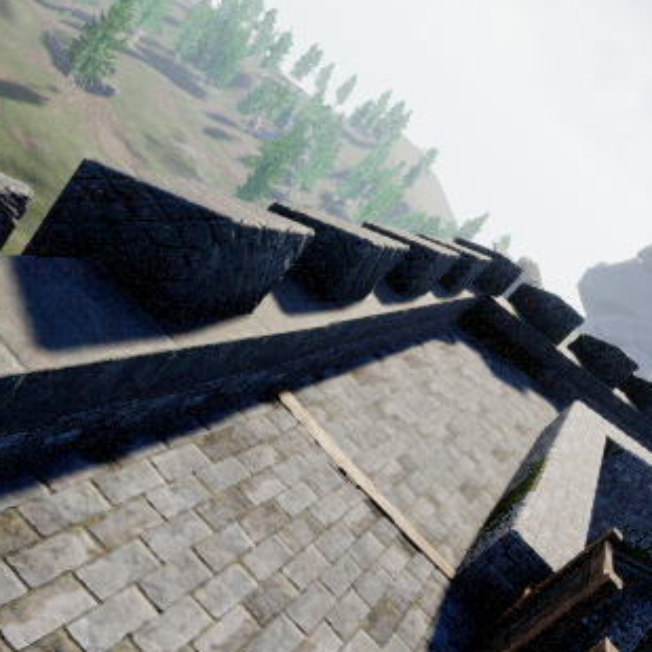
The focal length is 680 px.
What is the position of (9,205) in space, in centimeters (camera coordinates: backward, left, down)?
(-342, 141, -51)

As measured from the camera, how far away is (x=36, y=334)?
4327 mm

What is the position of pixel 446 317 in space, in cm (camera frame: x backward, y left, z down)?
(-1425, -260, -13)

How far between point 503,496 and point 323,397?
3.42 meters

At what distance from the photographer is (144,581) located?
4.71 m

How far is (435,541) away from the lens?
7678 mm

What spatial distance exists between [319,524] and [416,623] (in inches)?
53.5

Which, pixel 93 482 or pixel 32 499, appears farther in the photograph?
pixel 93 482

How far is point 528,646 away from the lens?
5007mm

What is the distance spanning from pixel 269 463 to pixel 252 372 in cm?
92

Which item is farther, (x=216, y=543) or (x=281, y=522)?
(x=281, y=522)

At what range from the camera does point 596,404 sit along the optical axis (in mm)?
19065

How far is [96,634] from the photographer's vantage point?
417 centimetres

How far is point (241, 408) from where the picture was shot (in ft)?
23.7

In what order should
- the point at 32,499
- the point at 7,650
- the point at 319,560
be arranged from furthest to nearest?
the point at 319,560, the point at 32,499, the point at 7,650

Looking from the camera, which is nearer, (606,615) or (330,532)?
(330,532)

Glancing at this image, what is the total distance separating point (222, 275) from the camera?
5492 mm

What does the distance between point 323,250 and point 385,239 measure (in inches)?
37.4

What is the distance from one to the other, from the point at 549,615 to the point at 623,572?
14674mm

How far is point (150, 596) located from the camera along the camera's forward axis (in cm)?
464

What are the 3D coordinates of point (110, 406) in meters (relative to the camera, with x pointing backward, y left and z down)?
(-5.15, 1.52, 0.62)

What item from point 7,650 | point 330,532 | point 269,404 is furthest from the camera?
point 269,404

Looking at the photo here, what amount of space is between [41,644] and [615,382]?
60.2 feet
